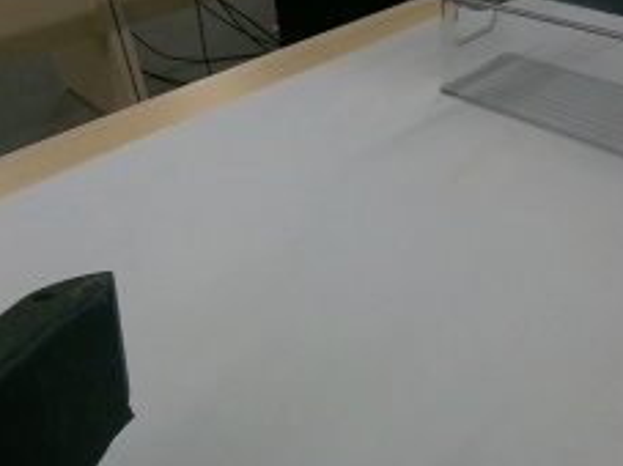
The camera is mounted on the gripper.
Determine whether the point at (187, 171) is positioned at a distance of less than 60 cm from the camera.
Yes.
How far is the point at (462, 176) from where the picture was taken, in centimeters?
36.3 cm.
Checking: how far is the point at (599, 190) from my camera right now, in centimeters?
34.0 cm.
3 cm — is the point at (64, 434) closer than that to the camera?
No.
